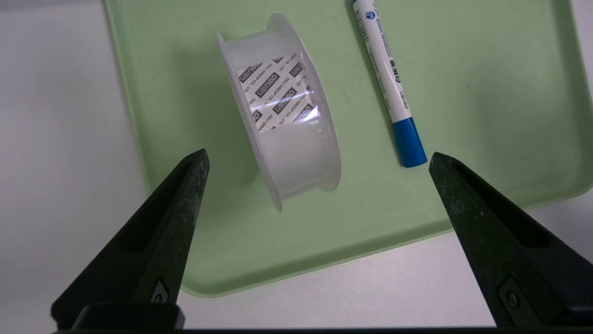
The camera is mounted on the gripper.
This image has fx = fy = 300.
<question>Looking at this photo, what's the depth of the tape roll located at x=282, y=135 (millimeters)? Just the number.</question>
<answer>132</answer>
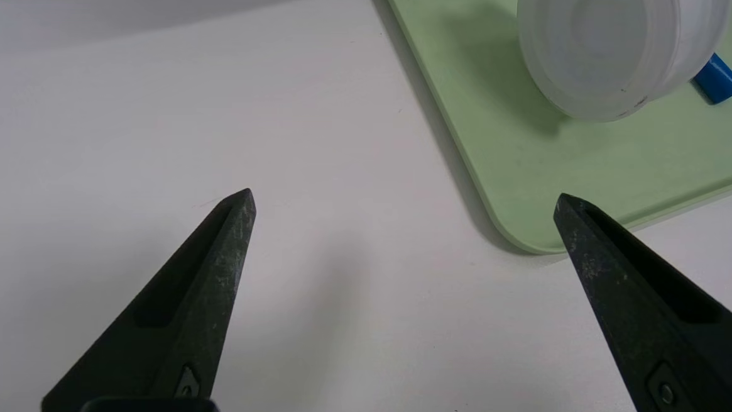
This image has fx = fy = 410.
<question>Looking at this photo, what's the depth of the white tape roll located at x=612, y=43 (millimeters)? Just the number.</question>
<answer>209</answer>
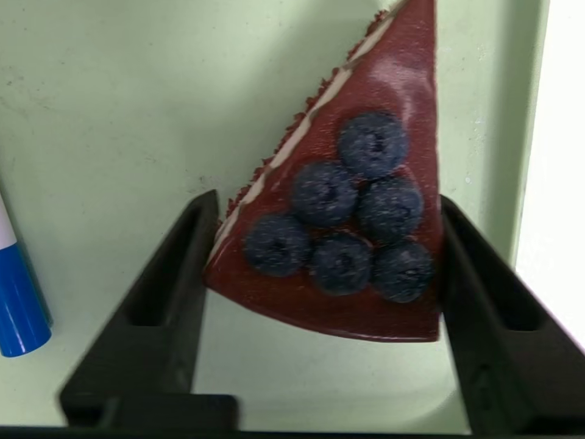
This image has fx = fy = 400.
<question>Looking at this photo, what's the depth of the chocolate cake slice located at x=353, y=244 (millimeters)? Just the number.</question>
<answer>96</answer>
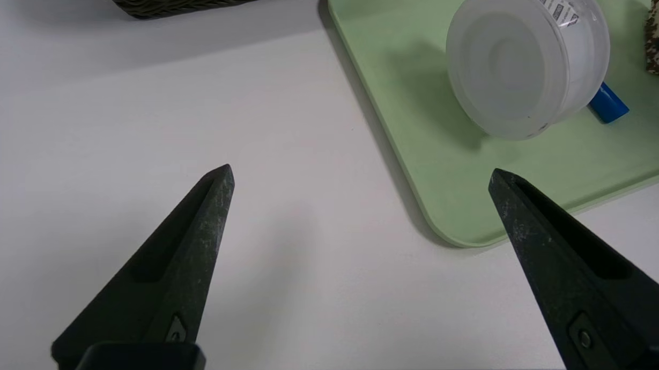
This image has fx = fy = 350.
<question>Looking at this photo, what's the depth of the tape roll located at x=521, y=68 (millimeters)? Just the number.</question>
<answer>219</answer>
